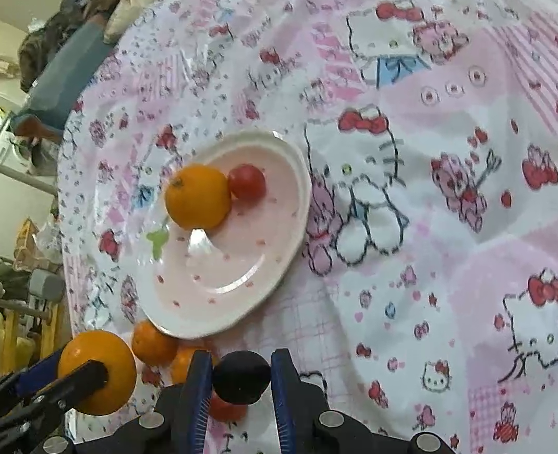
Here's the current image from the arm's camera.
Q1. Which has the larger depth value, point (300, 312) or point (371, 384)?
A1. point (300, 312)

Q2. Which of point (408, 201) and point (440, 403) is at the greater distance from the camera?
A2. point (408, 201)

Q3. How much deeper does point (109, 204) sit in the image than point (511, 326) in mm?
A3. 273 millimeters

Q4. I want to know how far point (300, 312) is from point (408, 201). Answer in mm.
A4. 104 millimeters

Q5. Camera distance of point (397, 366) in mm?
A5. 157 millimeters

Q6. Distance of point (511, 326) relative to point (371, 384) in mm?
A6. 85 millimeters

